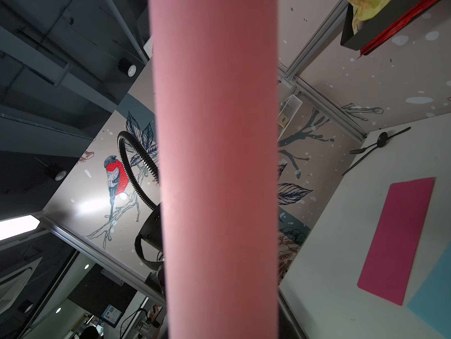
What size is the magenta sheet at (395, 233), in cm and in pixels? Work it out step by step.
Real size ~ 29.5 cm
Edges: (379, 296), (409, 181)
Apparent size = sqrt((409 - 379)**2 + (296 - 181)**2) = 119 px
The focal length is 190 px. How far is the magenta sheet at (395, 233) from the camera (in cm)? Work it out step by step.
Distance from the camera = focal length * real size / apparent size = 190 * 29.5 / 119 = 47.1 cm
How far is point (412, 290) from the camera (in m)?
0.383
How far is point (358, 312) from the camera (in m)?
0.448
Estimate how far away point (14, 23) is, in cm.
186.4
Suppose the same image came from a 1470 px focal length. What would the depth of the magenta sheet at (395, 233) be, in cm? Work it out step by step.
Distance from the camera = focal length * real size / apparent size = 1470 * 29.5 / 119 = 364.4 cm
